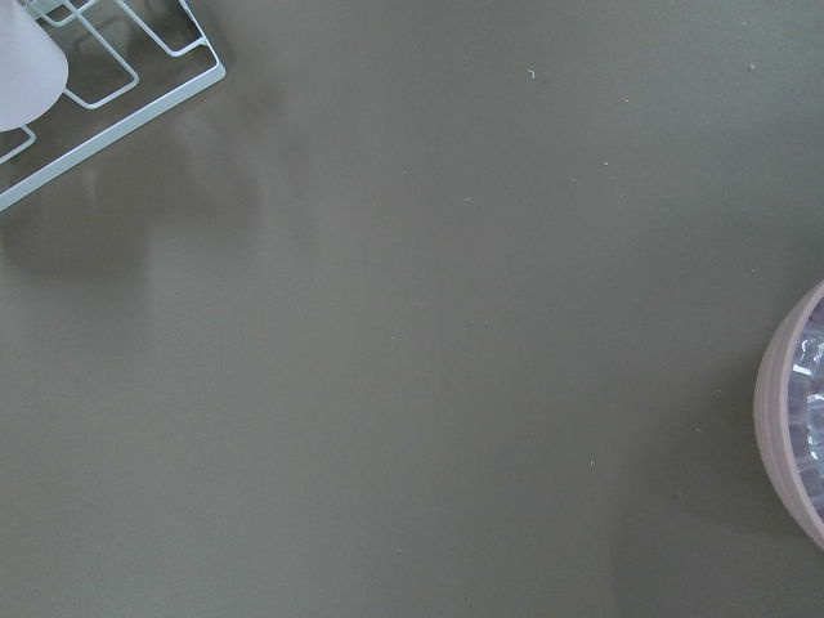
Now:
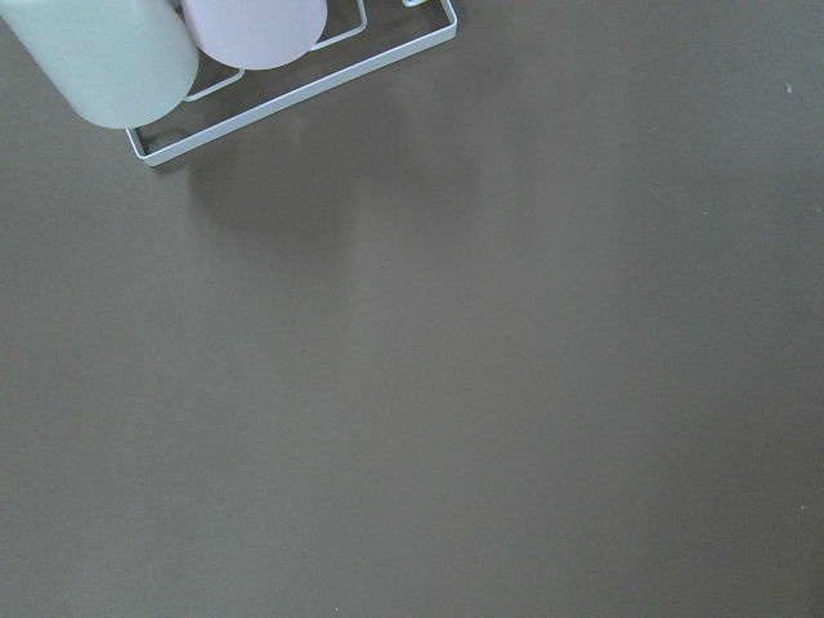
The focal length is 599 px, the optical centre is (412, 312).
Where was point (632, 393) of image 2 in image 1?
[418, 375]
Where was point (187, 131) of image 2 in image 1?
out of view
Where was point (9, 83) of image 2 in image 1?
out of view
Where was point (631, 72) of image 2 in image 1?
[388, 83]
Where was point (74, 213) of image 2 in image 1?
out of view
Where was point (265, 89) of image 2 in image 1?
[61, 148]
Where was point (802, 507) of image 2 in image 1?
[592, 462]
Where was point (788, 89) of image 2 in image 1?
[532, 75]
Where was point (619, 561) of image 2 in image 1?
[422, 538]
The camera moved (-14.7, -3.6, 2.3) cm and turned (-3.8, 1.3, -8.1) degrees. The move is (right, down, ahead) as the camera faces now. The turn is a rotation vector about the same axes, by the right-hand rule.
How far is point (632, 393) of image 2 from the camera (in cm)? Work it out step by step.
Same point in image 1: (418, 375)
Lens distortion: small
With the camera's turn undone = (418, 375) rotated by (3.8, -1.3, 8.1) degrees = (398, 334)
Parallax in x = 398 - 632 = -234 px
Pixels from centre = 398 - 412 = -14 px
Depth = (focal length · move right - pixels from centre · move ahead) / parallax = (599 · (-14.7) - (-14) · 2.3) / (-234) = (-8805.3 - (-32.2)) / (-234) = -8773.1 / (-234) = 37.5 cm
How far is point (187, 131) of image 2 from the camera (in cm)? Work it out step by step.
Same point in image 1: out of view, so can't triangulate
Depth by eye ≈ 39.5 cm
